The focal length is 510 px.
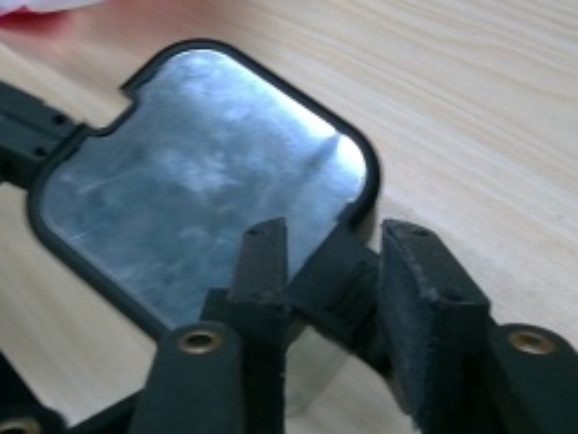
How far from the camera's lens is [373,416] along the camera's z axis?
0.615 feet

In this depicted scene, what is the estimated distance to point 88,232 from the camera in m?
0.138

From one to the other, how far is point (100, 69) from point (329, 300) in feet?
0.804

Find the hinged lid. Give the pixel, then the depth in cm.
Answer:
(196,182), 14.6 cm

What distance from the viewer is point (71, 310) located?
22.8 cm

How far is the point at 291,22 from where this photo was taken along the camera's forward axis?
295 mm

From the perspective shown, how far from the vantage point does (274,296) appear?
0.078 metres

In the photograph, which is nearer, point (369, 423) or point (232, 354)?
point (232, 354)

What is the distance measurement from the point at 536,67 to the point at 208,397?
0.251m

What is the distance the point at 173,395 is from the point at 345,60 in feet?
0.792

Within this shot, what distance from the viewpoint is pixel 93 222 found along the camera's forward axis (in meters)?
0.140

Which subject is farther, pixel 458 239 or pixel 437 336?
pixel 458 239

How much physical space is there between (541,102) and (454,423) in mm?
208

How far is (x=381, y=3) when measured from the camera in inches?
11.44

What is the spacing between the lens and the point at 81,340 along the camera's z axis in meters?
0.220

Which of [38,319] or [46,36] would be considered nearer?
[38,319]

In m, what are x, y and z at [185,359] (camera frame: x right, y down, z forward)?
(-0.014, 0.019, 0.067)

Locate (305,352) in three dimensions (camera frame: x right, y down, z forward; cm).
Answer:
(0.7, 5.4, 20.2)
